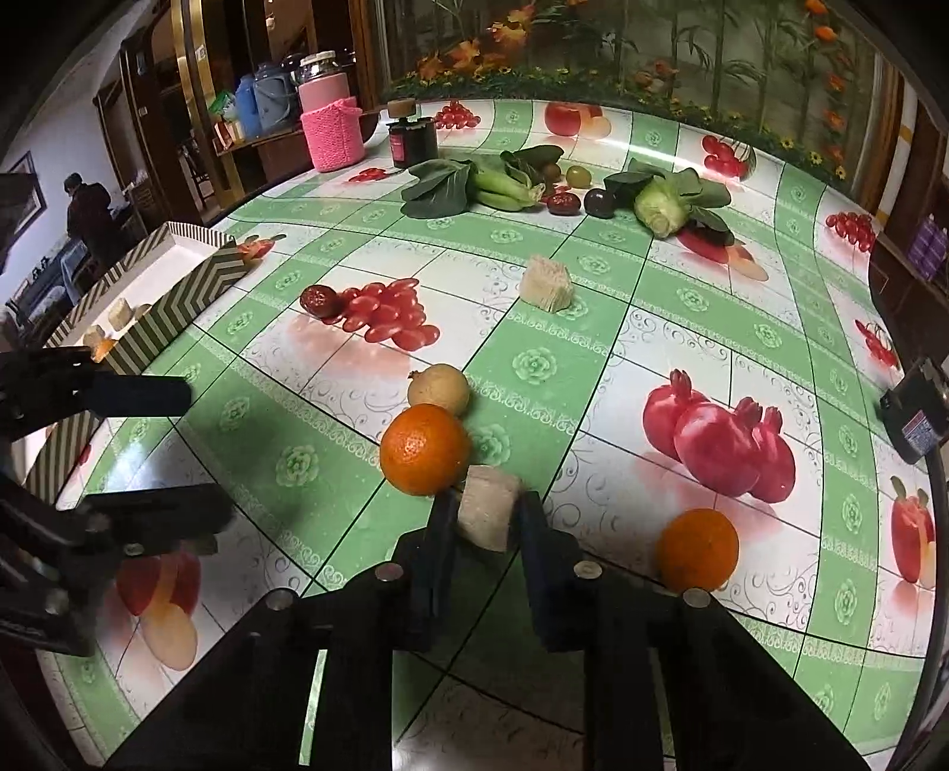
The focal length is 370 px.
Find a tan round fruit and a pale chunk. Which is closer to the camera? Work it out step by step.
Tan round fruit: pixel (440, 389), depth ≈ 13.6 cm
Pale chunk: pixel (489, 513), depth ≈ 10.7 cm
Compare the depths: 10.7 < 13.6
Closer: pale chunk
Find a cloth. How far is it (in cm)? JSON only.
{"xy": [592, 379], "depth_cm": 16.3}
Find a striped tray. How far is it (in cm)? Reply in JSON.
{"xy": [183, 296], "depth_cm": 19.6}
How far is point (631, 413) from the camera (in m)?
0.15
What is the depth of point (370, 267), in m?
0.23
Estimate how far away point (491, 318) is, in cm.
18.8
